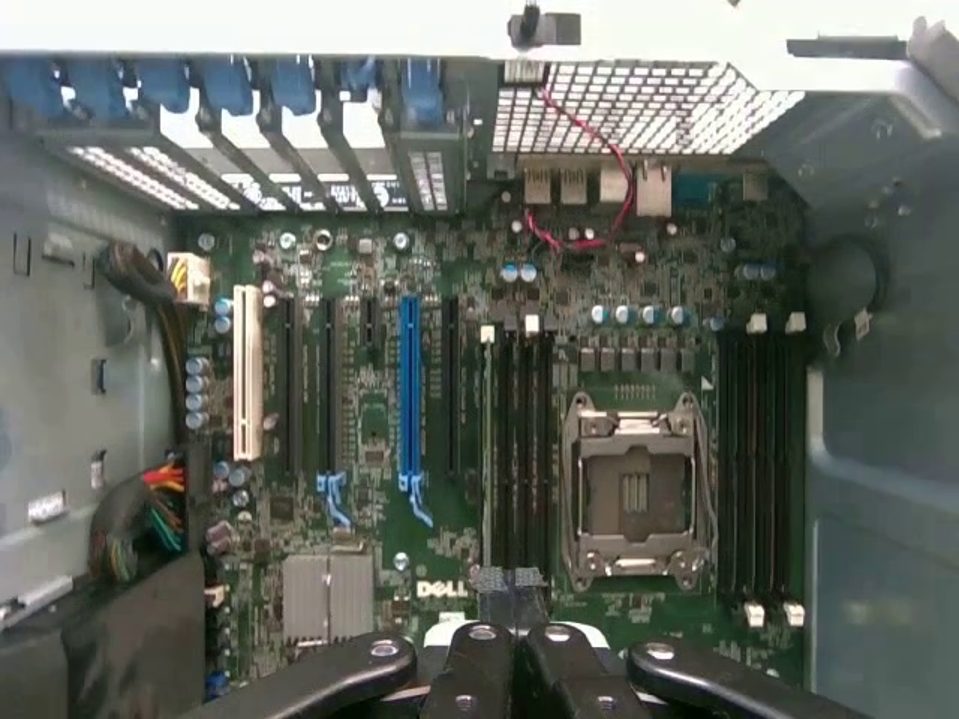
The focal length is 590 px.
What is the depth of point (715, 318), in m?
0.306
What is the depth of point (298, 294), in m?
0.305
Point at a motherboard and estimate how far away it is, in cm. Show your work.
Position in the image: (435, 400)
Endpoints: (195, 434), (801, 427)
Apparent size = sqrt((801 - 195)^2 + (434 - 427)^2) = 606 px
Real size ≈ 31.8 cm
Depth = focal length * real size / apparent size = 590 * 31.8 / 606 = 31.0 cm
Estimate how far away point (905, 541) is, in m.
0.242
